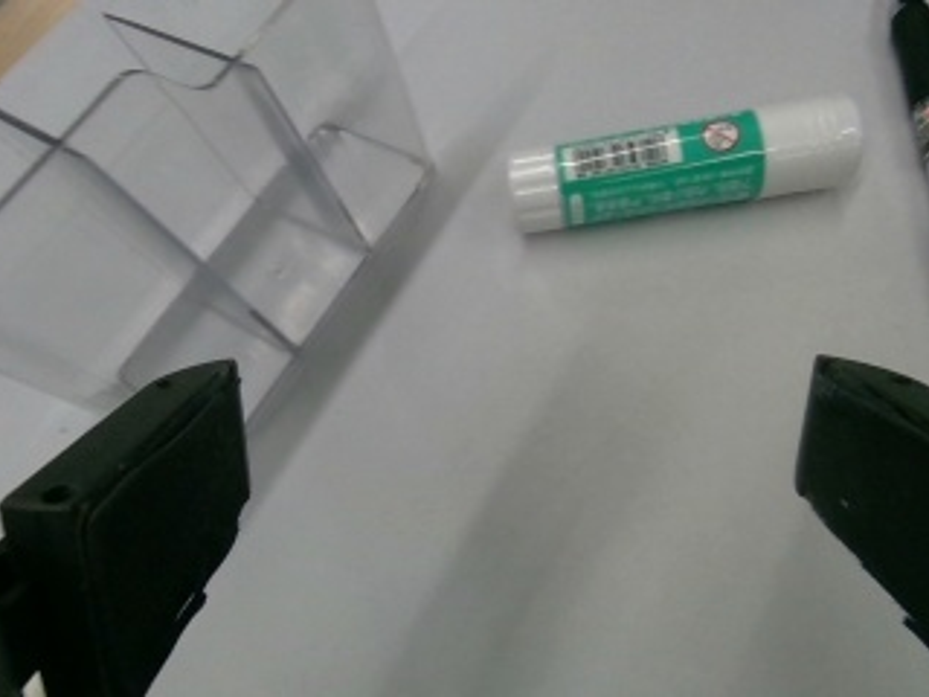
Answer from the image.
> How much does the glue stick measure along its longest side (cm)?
about 9.5 cm
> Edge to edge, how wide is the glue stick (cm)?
about 2.5 cm
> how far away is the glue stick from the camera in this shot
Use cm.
about 17.1 cm
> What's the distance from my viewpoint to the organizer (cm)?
about 13.1 cm
